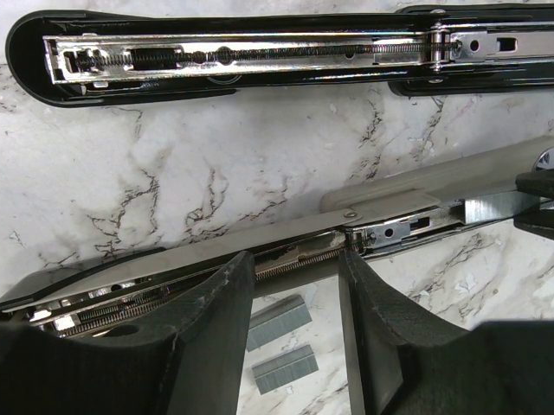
**Question:** What's the distance between the spot at (60, 79) and the spot at (463, 154) (cm)? Format: JSON
**Answer:** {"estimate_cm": 17.7}

**Question:** What's the distance between the spot at (293, 373) and the spot at (384, 20) (cm)? Format: JSON
**Answer:** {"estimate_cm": 17.2}

**Question:** What's the distance between the spot at (334, 253) and the spot at (191, 351) (cm)? Format: JSON
**Answer:** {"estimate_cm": 9.3}

**Question:** From where the camera sits, does the spot at (384, 20) lie nearer than the spot at (334, 253)? Format: JSON
**Answer:** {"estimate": true}

**Question:** Which has the larger distance to the camera, the spot at (60, 79) or the spot at (429, 128)? Format: JSON
**Answer:** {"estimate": "spot at (429, 128)"}

